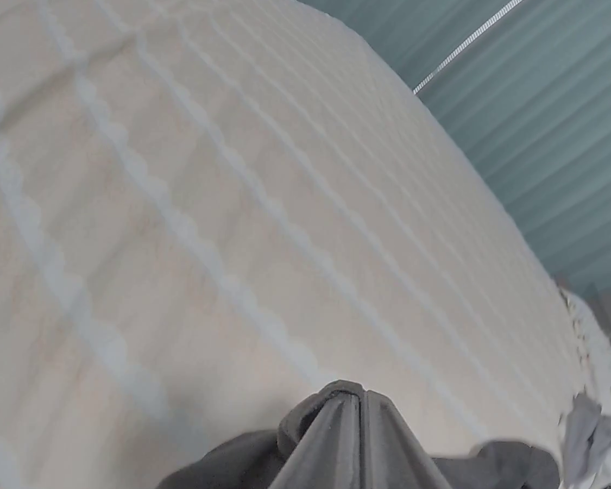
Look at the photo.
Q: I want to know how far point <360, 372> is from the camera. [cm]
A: 19.4
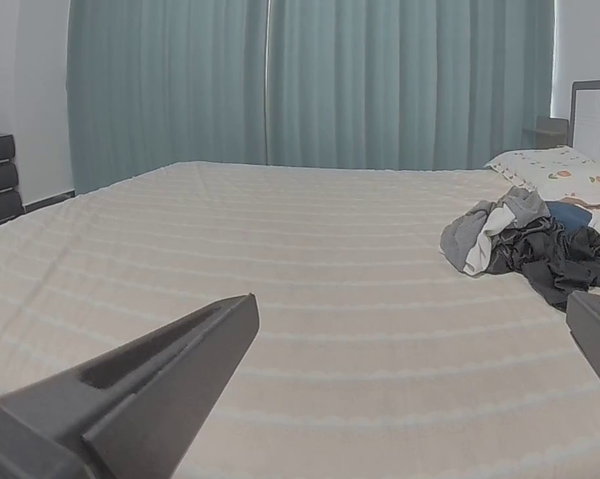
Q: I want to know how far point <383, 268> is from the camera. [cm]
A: 71.0
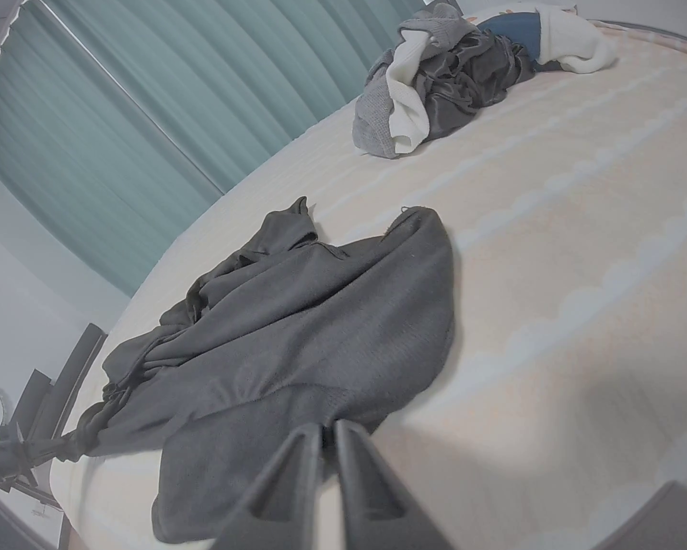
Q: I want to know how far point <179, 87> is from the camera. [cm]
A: 110.0
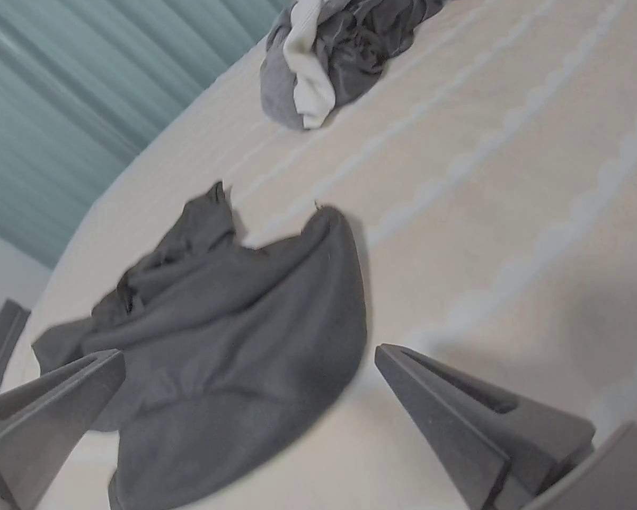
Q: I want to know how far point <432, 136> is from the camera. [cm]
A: 20.3
